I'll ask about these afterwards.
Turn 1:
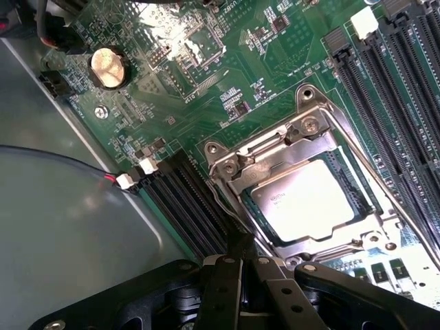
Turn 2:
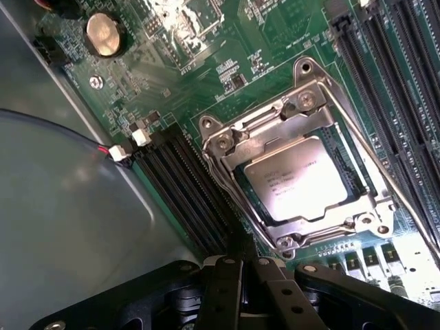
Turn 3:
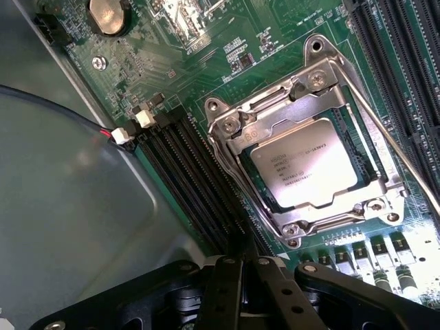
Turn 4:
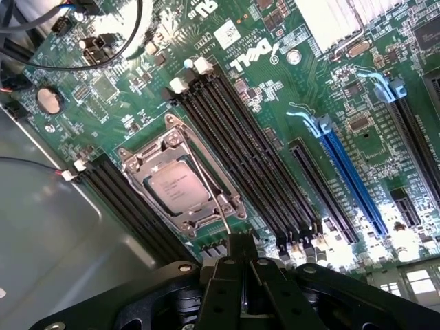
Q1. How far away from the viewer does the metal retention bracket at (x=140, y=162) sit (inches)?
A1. 8.6 in

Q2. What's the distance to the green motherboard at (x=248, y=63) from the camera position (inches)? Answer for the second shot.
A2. 5.1 in

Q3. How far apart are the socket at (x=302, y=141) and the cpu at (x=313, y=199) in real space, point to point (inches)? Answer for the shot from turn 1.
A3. 1.2 in

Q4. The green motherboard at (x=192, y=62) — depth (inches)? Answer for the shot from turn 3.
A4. 5.4 in

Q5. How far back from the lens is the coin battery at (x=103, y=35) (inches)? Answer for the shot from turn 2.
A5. 5.4 in

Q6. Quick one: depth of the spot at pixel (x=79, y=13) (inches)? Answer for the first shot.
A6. 5.5 in

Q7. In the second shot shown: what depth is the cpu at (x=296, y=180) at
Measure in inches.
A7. 5.5 in

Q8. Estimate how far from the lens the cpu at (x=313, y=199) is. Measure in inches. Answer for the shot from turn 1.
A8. 5.5 in

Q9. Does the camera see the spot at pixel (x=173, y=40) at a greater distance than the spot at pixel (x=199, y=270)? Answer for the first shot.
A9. yes

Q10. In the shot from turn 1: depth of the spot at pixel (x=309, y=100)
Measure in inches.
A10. 5.0 in

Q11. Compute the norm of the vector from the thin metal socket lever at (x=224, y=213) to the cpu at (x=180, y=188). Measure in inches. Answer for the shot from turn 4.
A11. 1.6 in

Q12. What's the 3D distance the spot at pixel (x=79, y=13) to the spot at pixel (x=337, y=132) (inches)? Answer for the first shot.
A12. 5.7 in

